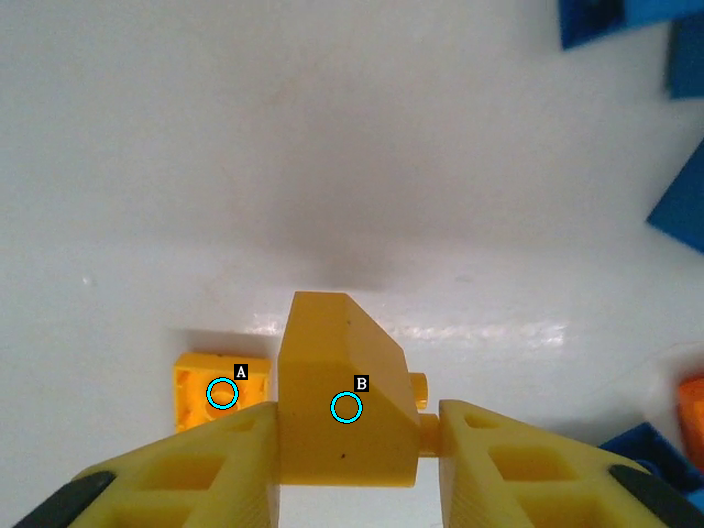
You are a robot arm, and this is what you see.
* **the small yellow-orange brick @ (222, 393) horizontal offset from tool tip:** Left 4.5 centimetres.
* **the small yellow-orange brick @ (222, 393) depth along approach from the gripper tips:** 4.2 centimetres.
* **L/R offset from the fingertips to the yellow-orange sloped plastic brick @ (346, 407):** Left 0.3 centimetres.
